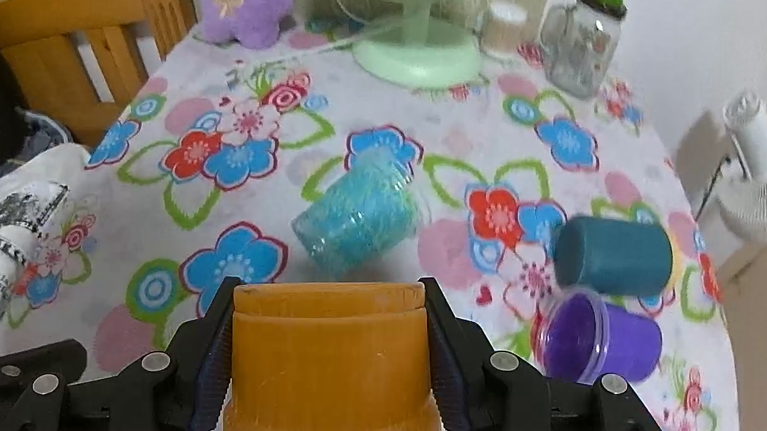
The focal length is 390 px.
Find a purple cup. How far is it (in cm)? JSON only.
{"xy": [602, 340], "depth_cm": 17.1}
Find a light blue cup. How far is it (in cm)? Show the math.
Position in the image: (358, 215)
Edges: (335, 181), (385, 254)
Apparent size = √((385 − 335)² + (254 − 181)²) = 88 px
Actual size ≈ 6.2 cm
Distance from the camera = focal length × actual size / apparent size = 390 × 6.2 / 88 = 27.5 cm
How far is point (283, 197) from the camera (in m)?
0.34
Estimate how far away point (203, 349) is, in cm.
7.9
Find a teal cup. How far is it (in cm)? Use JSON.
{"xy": [615, 256], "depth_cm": 23.1}
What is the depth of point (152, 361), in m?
0.07
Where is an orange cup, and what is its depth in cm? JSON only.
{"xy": [332, 413], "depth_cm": 7.6}
